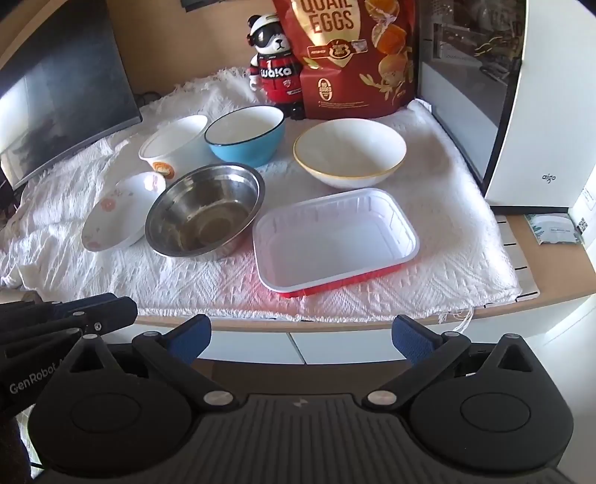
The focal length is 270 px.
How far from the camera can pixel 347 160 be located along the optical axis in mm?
420

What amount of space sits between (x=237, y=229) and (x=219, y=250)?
34 millimetres

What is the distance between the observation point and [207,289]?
0.322m

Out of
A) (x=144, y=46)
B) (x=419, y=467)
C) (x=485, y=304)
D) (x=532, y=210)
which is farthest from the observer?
(x=144, y=46)

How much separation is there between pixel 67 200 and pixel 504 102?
0.851 metres

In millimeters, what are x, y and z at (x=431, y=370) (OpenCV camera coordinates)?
(35, 32, 64)

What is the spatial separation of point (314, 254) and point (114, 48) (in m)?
0.617

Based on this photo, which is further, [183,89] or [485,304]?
[183,89]

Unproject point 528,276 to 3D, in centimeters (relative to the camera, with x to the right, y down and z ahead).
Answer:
(29.4, 3.4, 26.7)

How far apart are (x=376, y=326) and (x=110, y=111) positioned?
718mm

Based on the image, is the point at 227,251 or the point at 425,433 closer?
the point at 425,433

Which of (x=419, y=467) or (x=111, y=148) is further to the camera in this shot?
(x=111, y=148)

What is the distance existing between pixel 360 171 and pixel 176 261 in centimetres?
30.1

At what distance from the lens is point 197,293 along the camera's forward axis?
0.322 metres

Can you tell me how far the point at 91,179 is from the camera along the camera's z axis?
19.66 inches

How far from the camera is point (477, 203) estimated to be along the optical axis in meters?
0.312

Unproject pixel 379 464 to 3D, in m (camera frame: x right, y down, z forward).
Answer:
(0.013, 0.037, 0.036)

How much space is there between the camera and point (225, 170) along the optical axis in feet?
1.252

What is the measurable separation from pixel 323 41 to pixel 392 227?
0.349 meters

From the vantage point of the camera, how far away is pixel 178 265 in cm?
35.0

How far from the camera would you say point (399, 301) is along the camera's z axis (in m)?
0.281

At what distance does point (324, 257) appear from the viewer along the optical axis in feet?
1.075

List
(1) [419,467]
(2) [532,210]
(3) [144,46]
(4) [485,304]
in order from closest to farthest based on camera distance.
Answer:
(1) [419,467] → (4) [485,304] → (2) [532,210] → (3) [144,46]
